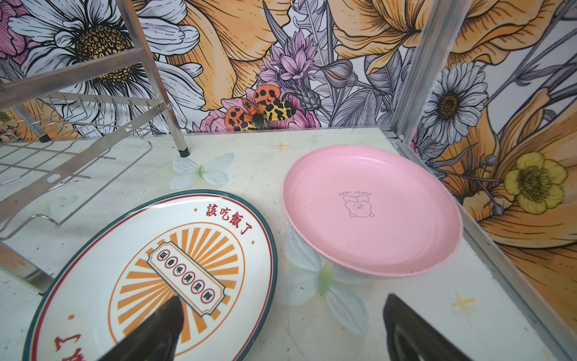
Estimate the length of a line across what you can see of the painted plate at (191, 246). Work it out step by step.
Actual size ≈ 19.8 cm
Edges: (58, 275), (276, 274)
Apparent size = √((276 − 58)² + (275 − 274)²) = 218 px
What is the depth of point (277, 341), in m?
0.16
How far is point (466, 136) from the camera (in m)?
0.31
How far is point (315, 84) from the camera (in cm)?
40.0
